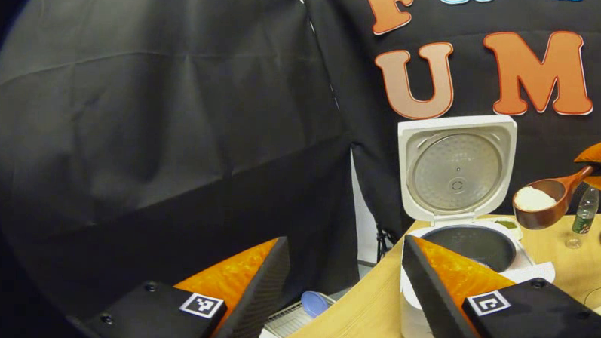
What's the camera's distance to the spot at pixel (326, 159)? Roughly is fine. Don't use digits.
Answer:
ninety-eight centimetres
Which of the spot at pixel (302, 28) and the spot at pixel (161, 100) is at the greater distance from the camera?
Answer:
the spot at pixel (302, 28)
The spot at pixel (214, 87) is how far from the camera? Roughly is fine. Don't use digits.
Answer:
sixty-four centimetres
